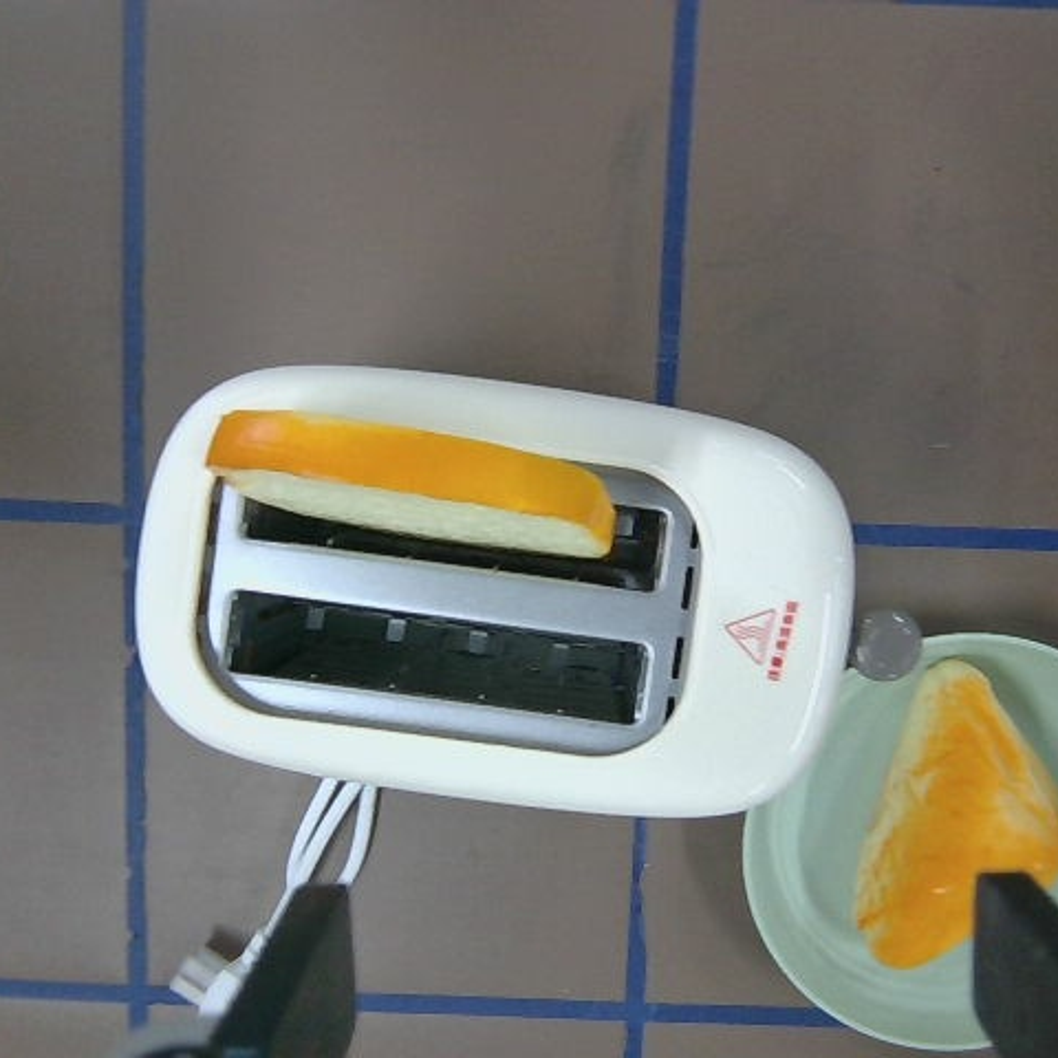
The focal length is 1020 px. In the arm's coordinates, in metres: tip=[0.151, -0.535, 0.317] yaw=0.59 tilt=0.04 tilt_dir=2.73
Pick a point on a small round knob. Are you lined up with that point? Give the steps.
Small round knob: at (884, 644)
Going straight down, the gripper lands at: (631, 681)
Offset right in the image: about 0.083 m
Offset up in the image: about 0.009 m
Image right, in the arm's axes = (cos(yaw), sin(yaw)) = (cos(0.59), sin(0.59)) = (0.831, 0.556)
Image up, in the arm's axes = (-sin(yaw), cos(yaw)) = (-0.556, 0.831)
Move = offset right * image right + offset up * image up = 0.083 * (0.831, 0.556) + 0.009 * (-0.556, 0.831) = (0.064, 0.054) m
Target = tip + move = (0.151, -0.535) + (0.064, 0.054) = (0.215, -0.481) m
Distance to move = sqrt(0.064^2 + 0.054^2) = 0.084 m
Lined up (within 0.02 m)? 0.084 >= 0.02, so no
